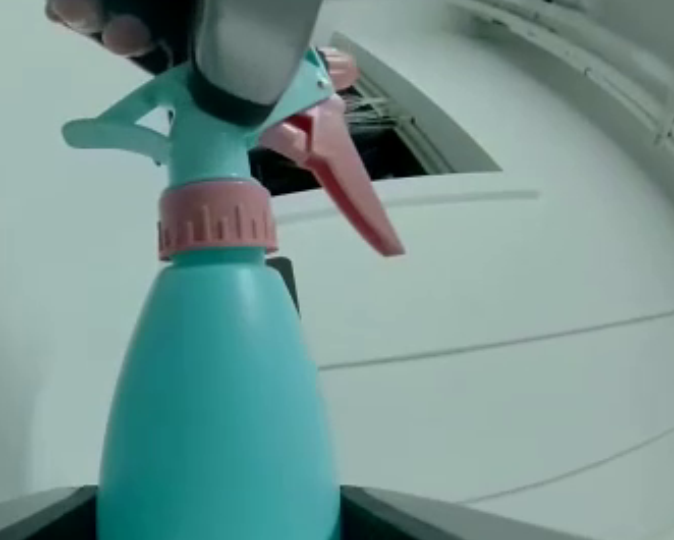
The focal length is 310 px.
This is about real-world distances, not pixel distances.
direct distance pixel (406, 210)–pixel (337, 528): 99 cm
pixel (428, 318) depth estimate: 76 cm
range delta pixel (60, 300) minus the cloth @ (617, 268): No cloth in this image
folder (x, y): Not visible
